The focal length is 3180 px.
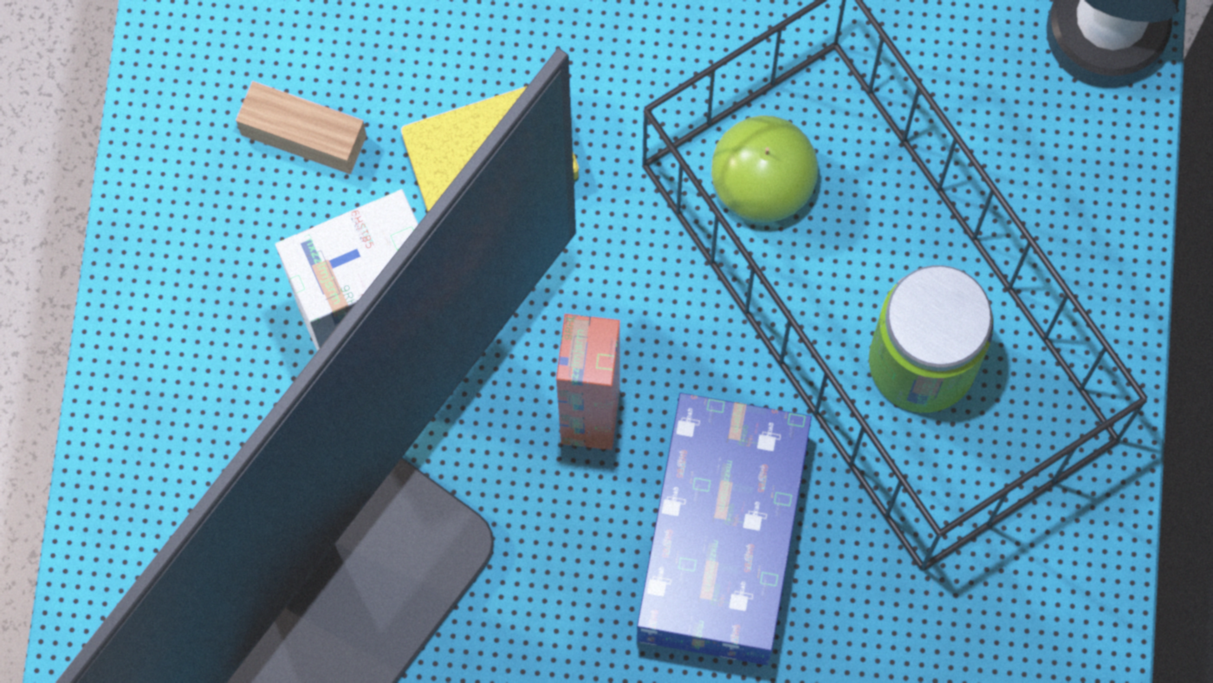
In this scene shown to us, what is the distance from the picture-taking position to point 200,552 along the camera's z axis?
187.3cm

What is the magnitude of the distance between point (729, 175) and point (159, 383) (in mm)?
442

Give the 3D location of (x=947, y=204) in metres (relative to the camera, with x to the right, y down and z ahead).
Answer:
(0.252, -0.101, 2.349)

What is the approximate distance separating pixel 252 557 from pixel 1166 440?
1.15m

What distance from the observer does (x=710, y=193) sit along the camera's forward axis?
2.36 metres

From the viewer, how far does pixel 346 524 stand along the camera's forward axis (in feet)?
7.19

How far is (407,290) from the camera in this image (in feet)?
6.28

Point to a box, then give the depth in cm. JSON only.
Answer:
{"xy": [723, 529], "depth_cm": 222.6}

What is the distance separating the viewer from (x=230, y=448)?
7.575 ft

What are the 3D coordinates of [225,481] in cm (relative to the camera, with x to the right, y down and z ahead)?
(-21.9, 8.1, 183.2)

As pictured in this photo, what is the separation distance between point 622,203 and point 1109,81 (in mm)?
372

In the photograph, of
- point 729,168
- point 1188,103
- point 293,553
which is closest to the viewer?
point 293,553

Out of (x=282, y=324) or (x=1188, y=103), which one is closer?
(x=282, y=324)

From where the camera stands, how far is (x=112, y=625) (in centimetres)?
181.1

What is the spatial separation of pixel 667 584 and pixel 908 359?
0.23 metres

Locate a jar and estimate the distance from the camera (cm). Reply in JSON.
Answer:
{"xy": [930, 338], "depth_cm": 219.4}

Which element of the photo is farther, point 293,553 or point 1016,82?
point 1016,82

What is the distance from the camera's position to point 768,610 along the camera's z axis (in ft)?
7.26

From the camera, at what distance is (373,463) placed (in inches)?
84.39
